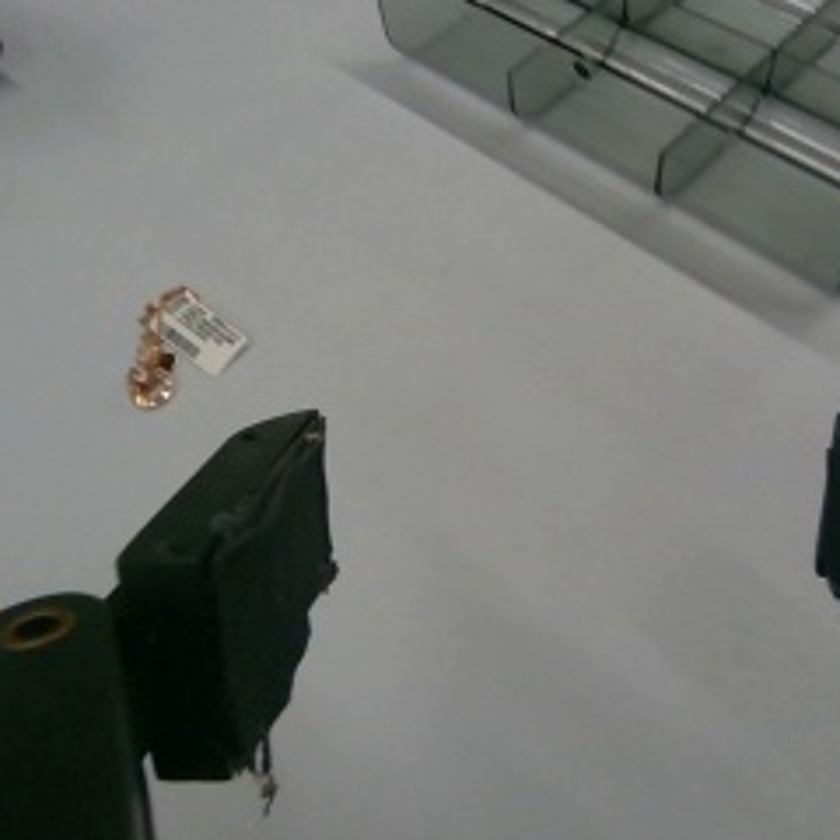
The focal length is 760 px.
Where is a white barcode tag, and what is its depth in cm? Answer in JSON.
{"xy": [204, 341], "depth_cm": 22.9}
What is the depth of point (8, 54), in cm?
30.0
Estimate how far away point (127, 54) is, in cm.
29.7
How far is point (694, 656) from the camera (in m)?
0.181
